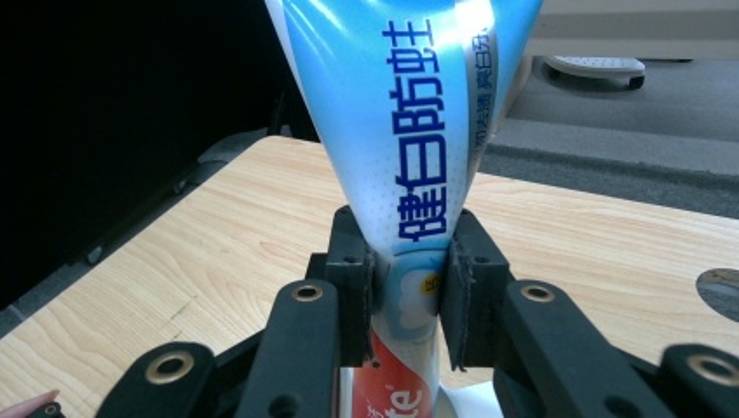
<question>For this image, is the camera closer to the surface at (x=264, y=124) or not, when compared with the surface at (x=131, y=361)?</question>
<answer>No.</answer>
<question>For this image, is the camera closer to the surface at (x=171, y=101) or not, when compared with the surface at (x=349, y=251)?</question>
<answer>No.</answer>
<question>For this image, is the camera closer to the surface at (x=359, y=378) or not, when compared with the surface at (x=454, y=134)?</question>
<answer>No.</answer>
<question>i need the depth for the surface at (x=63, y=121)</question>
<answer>Somewhere near 112.0 centimetres.</answer>
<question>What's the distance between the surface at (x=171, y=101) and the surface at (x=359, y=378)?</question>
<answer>My estimate is 156.3 centimetres.</answer>
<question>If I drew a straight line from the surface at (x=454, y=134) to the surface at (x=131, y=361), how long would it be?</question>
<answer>About 35.5 centimetres apart.</answer>
